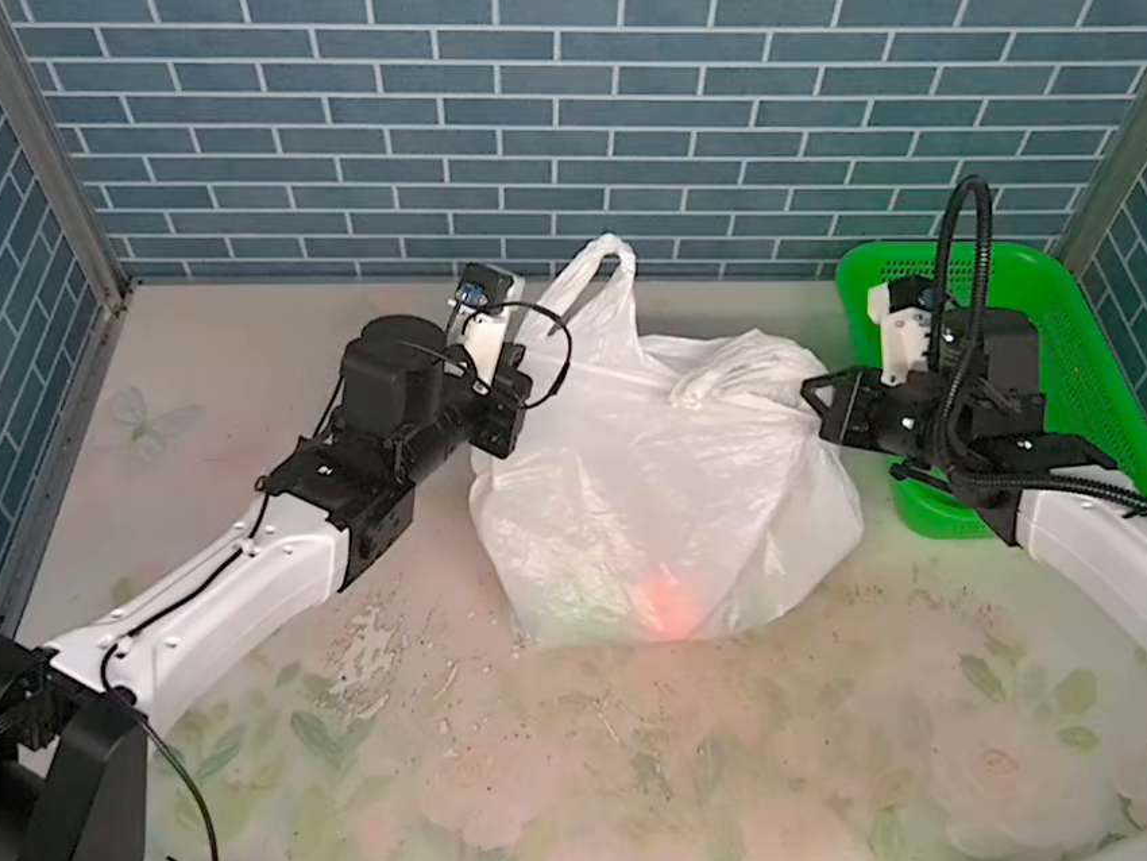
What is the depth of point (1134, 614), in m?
0.547
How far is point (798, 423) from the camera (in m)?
0.871
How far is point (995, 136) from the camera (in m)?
1.127
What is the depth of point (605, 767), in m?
0.865
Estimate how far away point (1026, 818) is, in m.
0.843
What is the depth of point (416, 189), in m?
1.173
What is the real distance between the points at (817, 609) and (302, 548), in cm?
56.4
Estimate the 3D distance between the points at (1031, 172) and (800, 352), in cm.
48.7
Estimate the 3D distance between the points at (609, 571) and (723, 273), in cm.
52.8
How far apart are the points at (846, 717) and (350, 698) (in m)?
0.450
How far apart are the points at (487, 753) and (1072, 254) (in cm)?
91.8
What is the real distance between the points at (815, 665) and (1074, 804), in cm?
23.5
